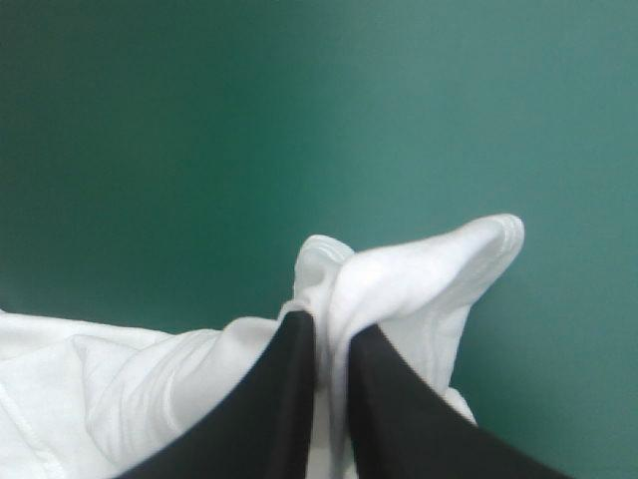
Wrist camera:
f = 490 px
Prompt: I'd like to know the distance between the spot at pixel (211, 261) and the spot at pixel (102, 326).
A. 5.9 cm
B. 3.4 cm
C. 10.2 cm
Response: A. 5.9 cm

Prompt: I'd like to know the distance between the spot at pixel (511, 369) and the spot at pixel (451, 442).
A. 29.6 cm
B. 141.2 cm
C. 64.6 cm
D. 13.5 cm
Response: D. 13.5 cm

Prompt: I'd like to know the distance between the spot at pixel (379, 195) and the spot at pixel (180, 264).
A. 9.6 cm
B. 6.6 cm
C. 20.6 cm
D. 14.1 cm
Response: A. 9.6 cm

Prompt: Looking at this photo, what's the depth of the spot at pixel (211, 261)?
A. 139.9 cm
B. 22.4 cm
C. 76.0 cm
D. 41.3 cm
Response: B. 22.4 cm

Prompt: The spot at pixel (304, 158) or the spot at pixel (451, 442): which one is nearer the camera?
A. the spot at pixel (304, 158)
B. the spot at pixel (451, 442)
Response: B. the spot at pixel (451, 442)

Prompt: Which one is closer up, the spot at pixel (180, 264) or the spot at pixel (511, 369)?
A. the spot at pixel (511, 369)
B. the spot at pixel (180, 264)
Response: A. the spot at pixel (511, 369)

